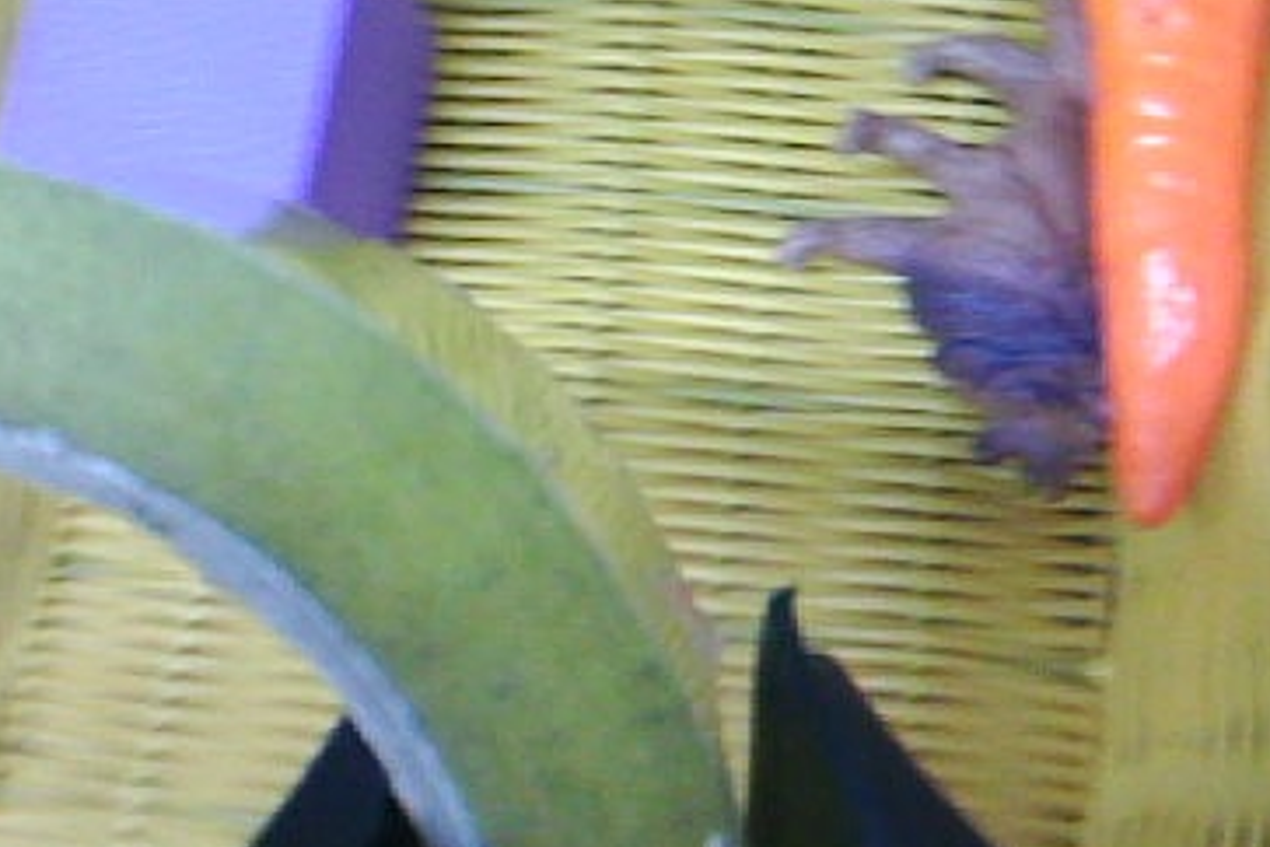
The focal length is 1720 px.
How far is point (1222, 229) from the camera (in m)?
0.309
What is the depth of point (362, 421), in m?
0.087
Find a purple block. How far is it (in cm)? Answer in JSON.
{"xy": [225, 50], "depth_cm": 32.5}
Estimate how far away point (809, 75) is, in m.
0.384
